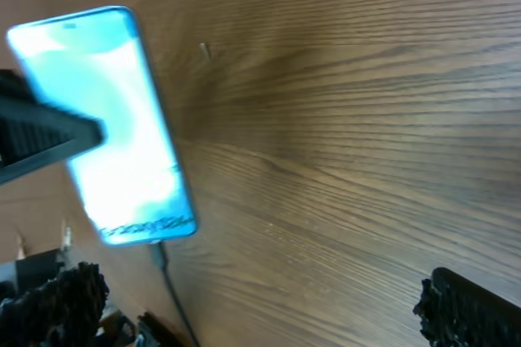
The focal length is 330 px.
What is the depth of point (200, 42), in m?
0.442
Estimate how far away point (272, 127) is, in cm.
38.1
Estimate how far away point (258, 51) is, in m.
0.378
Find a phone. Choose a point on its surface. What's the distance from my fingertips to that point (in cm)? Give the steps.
Where the fingertips would meet: pixel (268, 283), depth: about 9.5 cm
Phone: pixel (78, 50), depth: about 19.2 cm
Forward = object depth - fingertip depth = 19.2 - 9.5 = 9.7 cm
Right of the fingertips: about -11.2 cm
Down from the fingertips: about -10.1 cm
Distance = sqrt(forward^2 + right^2 + down^2) = sqrt(9.7^2 + (-11.2)^2 + (-10.1)^2) = 17.9 cm
